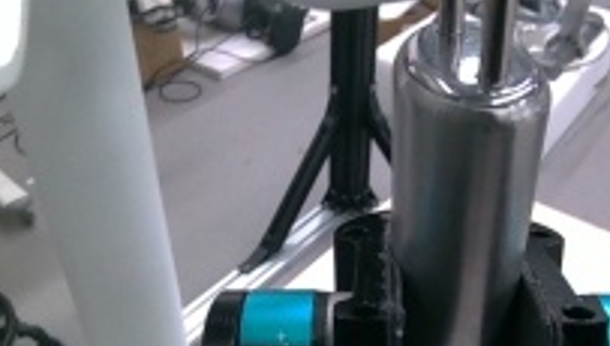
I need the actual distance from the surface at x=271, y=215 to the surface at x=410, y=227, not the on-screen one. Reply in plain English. As the crow flies, the surface at x=271, y=215 to the surface at x=410, y=227 is 162 centimetres.
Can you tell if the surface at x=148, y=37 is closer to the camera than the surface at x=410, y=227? no
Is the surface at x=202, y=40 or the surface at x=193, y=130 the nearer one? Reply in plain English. Of the surface at x=202, y=40 and the surface at x=193, y=130, the one in front from the camera's view is the surface at x=193, y=130.
